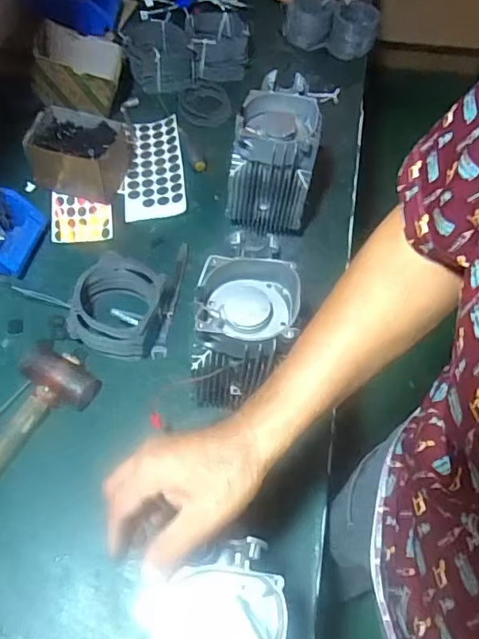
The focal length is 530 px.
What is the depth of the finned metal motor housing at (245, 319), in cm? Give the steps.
Endpoints: (246, 229), (231, 409)
Real span ≈ 23.0 cm
Apparent span = √((246 - 231)² + (409 - 229)²) = 181 px
Depth = focal length · real span / apparent span = 530 · 23.0 / 181 = 67.3 cm
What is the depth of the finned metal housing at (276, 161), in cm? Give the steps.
Endpoints: (298, 72), (252, 230)
Real span ≈ 26.3 cm
Apparent span = √((298 - 252)² + (230 - 72)²) = 165 px
Depth = focal length · real span / apparent span = 530 · 26.3 / 165 = 84.5 cm
